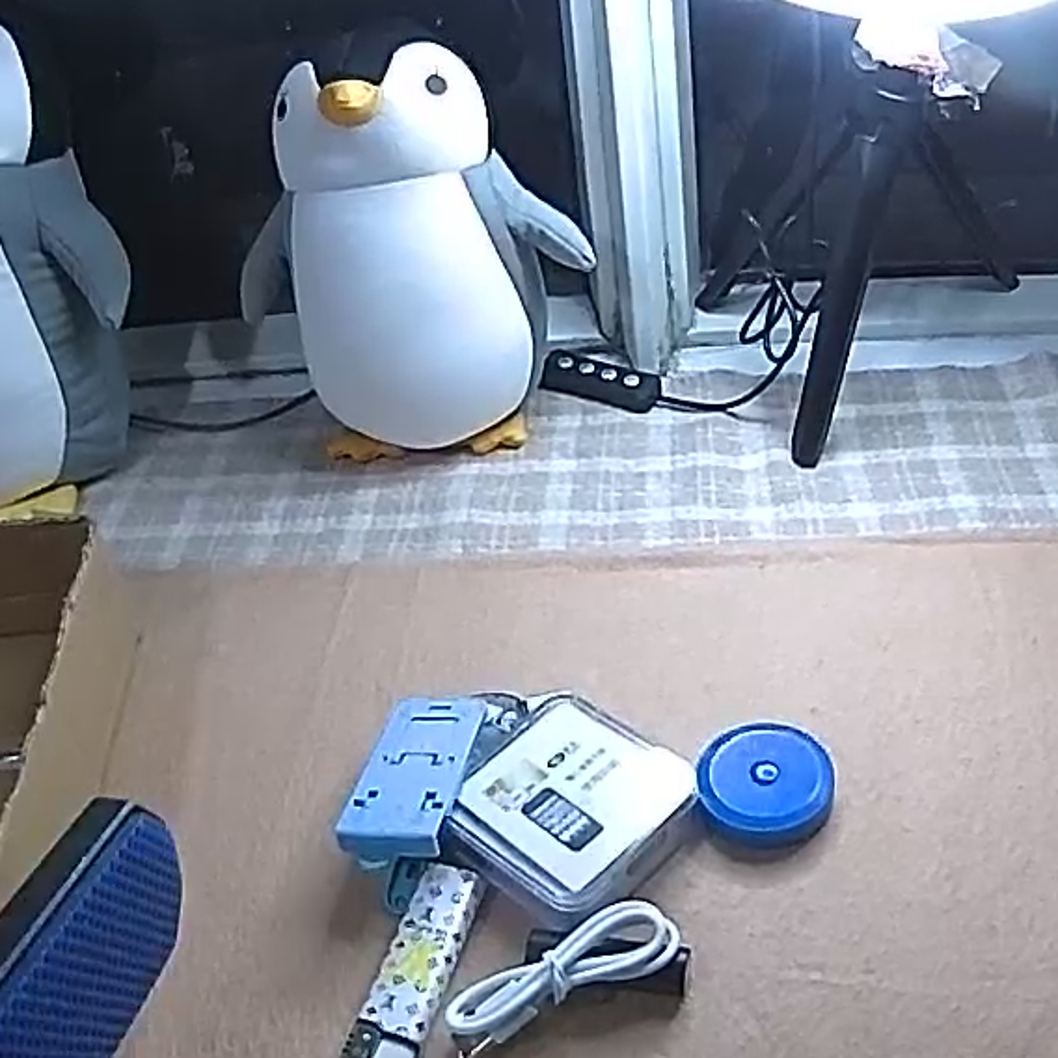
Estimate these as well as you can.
Find a light blue phone stand. Give the pixel, then the depth in cm.

(406, 783), 38.0 cm

Locate a small patterned stick and estimate the distance from the camera (cm).

(416, 978), 33.9 cm

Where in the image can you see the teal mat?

not visible

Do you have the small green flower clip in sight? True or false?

false

Find a round blue disc. Give the pixel, then the depth in cm.

(766, 786), 39.4 cm

